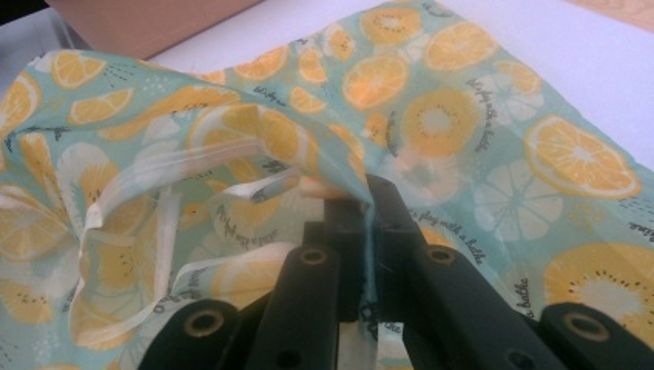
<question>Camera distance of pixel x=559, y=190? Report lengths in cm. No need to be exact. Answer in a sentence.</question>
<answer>The photo places pixel x=559, y=190 at a depth of 16 cm.</answer>
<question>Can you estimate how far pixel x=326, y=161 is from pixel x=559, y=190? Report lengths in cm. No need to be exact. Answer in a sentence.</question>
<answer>Going straight from pixel x=559, y=190 to pixel x=326, y=161 covers 13 cm.</answer>
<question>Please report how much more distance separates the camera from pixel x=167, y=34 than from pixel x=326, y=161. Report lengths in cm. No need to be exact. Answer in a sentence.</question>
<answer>Along the optical axis, pixel x=167, y=34 is offset behind pixel x=326, y=161 by 22 cm.</answer>
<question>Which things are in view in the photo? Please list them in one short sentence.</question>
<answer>A teal fabric item with a citrus print, a black gripper, a white surface and part of a brownish object are in view.</answer>
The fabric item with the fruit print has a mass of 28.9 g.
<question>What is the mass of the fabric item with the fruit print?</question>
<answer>28.9 g</answer>
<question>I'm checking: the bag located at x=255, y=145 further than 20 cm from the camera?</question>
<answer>No.</answer>
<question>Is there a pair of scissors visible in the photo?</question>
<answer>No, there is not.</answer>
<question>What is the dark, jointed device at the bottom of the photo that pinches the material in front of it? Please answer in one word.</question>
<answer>Gripper</answer>
